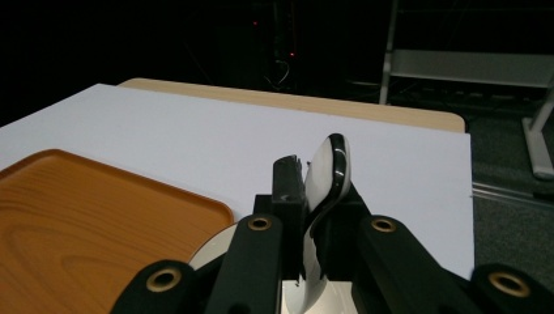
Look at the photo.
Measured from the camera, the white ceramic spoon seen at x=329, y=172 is 0.077 m away.
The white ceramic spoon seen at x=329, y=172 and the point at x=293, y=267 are 0.028 m apart.
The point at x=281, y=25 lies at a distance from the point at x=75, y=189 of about 1.690 m.
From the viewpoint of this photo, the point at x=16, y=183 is 0.401 m away.
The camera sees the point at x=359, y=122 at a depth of 0.437 m.
